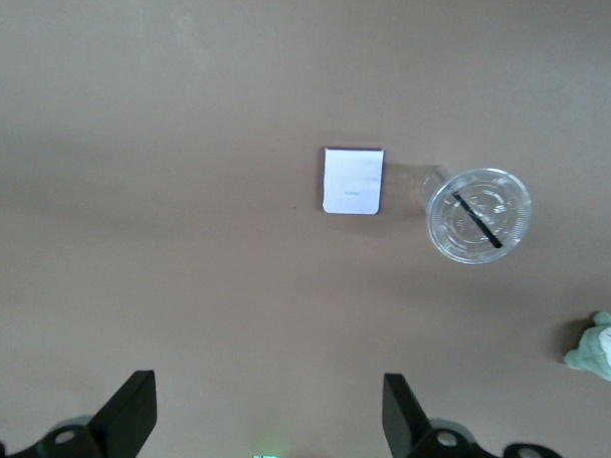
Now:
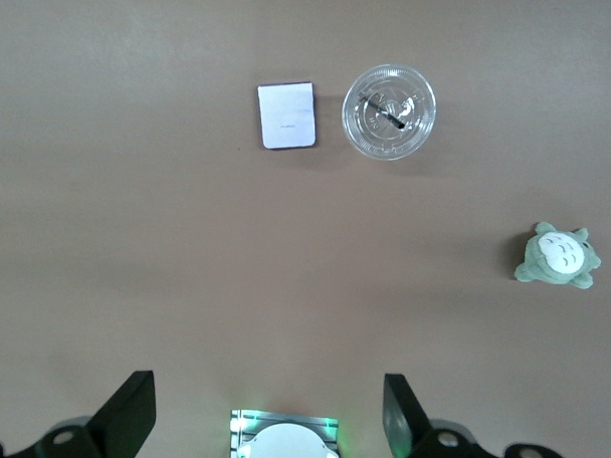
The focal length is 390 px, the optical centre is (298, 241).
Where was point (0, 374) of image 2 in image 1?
[19, 397]
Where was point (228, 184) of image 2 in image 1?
[279, 241]
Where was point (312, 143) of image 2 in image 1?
[374, 212]
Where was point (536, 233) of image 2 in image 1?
[594, 323]
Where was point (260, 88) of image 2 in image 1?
[328, 151]
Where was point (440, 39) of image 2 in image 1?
[527, 119]
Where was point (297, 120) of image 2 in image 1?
[363, 187]
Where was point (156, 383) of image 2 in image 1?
[179, 422]
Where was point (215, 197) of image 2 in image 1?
[263, 252]
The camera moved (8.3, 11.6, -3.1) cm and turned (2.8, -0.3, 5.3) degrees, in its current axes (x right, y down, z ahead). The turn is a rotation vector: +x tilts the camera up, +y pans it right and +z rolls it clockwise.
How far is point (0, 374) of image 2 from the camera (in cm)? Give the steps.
Same point in image 1: (19, 397)
Lens distortion: small
Corrected for the turn = (19, 397) rotated by (-2.8, 0.3, -5.3) degrees = (33, 445)
Shift in y = 445 - 374 = 71 px
Pixels from centre = 445 - 241 = 204 px
Depth = (focal length * move down - pixels from centre * move ahead) / shift = (390 * 11.6 - 204 * (-3.1)) / 71 = (4524 - (-632.4)) / 71 = 5156.4 / 71 = 72.6 cm
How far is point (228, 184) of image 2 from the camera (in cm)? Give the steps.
Same point in image 1: (279, 241)
Lens distortion: small
Corrected for the turn = (279, 241) rotated by (-2.8, 0.3, -5.3) degrees = (282, 262)
Shift in y = 262 - 184 = 78 px
Pixels from centre = 262 - 241 = 21 px
Depth = (focal length * move down - pixels from centre * move ahead) / shift = (390 * 11.6 - 21 * (-3.1)) / 78 = (4524 - (-65.1)) / 78 = 4589.1 / 78 = 58.8 cm
